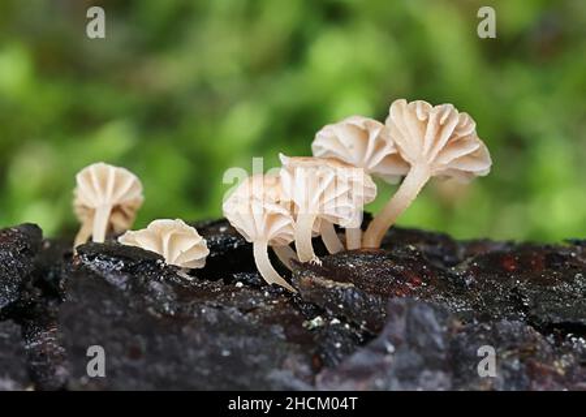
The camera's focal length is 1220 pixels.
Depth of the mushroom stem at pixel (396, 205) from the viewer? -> ~0.121 metres
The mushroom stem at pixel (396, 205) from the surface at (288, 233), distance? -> ~0.014 metres
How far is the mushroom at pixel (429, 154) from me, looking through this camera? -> ~0.120 metres
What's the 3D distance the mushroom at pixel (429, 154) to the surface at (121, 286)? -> ~0.034 metres
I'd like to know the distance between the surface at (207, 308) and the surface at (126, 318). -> ~0.007 metres
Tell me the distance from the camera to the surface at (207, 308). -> ~0.104 metres
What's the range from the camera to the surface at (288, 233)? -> ~0.113 metres
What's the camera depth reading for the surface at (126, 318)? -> ~0.101 metres
